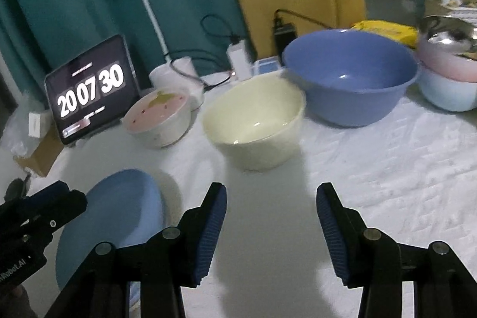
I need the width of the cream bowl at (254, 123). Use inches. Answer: 4.3 in
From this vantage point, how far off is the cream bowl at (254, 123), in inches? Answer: 12.8 in
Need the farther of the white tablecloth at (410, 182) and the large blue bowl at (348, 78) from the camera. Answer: The large blue bowl
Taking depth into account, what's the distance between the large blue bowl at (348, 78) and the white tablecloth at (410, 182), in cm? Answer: 18.1 cm
